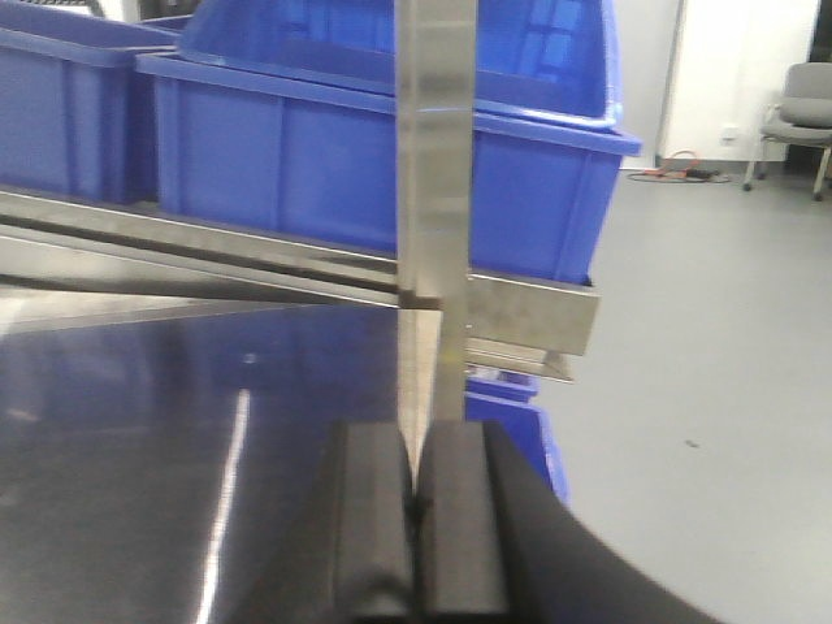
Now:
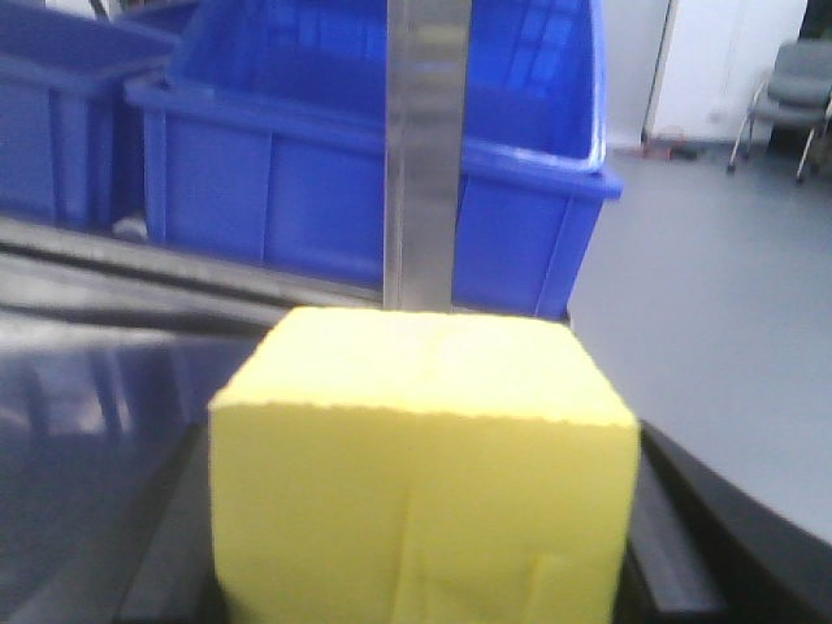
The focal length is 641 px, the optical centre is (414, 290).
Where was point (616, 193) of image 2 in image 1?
[635, 147]
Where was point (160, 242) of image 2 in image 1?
[173, 214]
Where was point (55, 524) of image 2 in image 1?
[58, 460]
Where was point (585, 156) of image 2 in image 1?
[601, 116]
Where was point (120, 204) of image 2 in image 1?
[135, 186]
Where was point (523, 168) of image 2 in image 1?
[538, 123]
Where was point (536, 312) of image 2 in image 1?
[556, 275]
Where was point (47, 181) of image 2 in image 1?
[60, 157]
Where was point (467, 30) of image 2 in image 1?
out of view
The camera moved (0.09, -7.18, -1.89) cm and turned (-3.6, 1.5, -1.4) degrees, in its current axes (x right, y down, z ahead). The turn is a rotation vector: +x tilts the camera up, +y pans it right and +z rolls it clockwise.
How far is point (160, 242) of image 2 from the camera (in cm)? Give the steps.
Same point in image 1: (173, 214)
Lens distortion: small
Corrected for the turn = (173, 214) rotated by (3.6, -1.5, 1.4) degrees = (154, 166)
Parallax in y = 166 - 242 = -76 px
Pixels from centre = 166 - 290 = -124 px
Depth = (focal length * move down - pixels from centre * move ahead) / parallax = (641 * (-7.18) - (-124) * (-1.89)) / (-76) = (-4602.38 - 234.36) / (-76) = -4836.74 / (-76) = 63.6 cm
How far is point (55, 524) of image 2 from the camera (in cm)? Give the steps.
Same point in image 1: (58, 460)
Lens distortion: small
Corrected for the turn = (58, 460) rotated by (3.6, -1.5, 1.4) degrees = (37, 411)
Parallax in y = 411 - 524 = -113 px
Pixels from centre = 411 - 290 = 121 px
Depth = (focal length * move down - pixels from centre * move ahead) / parallax = (641 * (-7.18) - 121 * (-1.89)) / (-113) = (-4602.38 - (-228.69)) / (-113) = -4373.69 / (-113) = 38.7 cm
